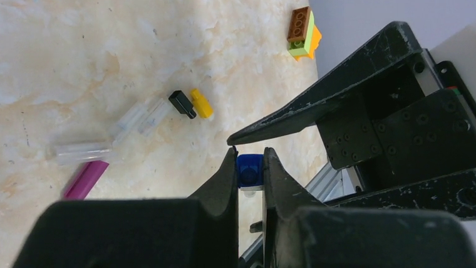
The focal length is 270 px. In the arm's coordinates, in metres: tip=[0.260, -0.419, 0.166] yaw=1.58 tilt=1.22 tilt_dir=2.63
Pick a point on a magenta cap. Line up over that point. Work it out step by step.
Magenta cap: pixel (91, 172)
Spot straight below the gripper: (116, 148)
Offset right in the picture ≈ -0.023 m
Offset up in the picture ≈ -0.018 m
Picture right, in the arm's axes = (cos(yaw), sin(yaw)) = (cos(1.58), sin(1.58)) = (-0.009, 1.000)
Picture up, in the arm's axes = (-sin(yaw), cos(yaw)) = (-1.000, -0.009)
Move = offset right × picture right + offset up × picture up = -0.023 × (-0.009, 1.000) + (-0.018) × (-1.000, -0.009) = (0.018, -0.023) m
Target = tip + move = (0.260, -0.419) + (0.018, -0.023) = (0.278, -0.442) m
Distance to move = √(0.018² + (-0.023)²) = 0.029 m
Lined up already (within 0.02 m)? 0.029 ≥ 0.02, so no
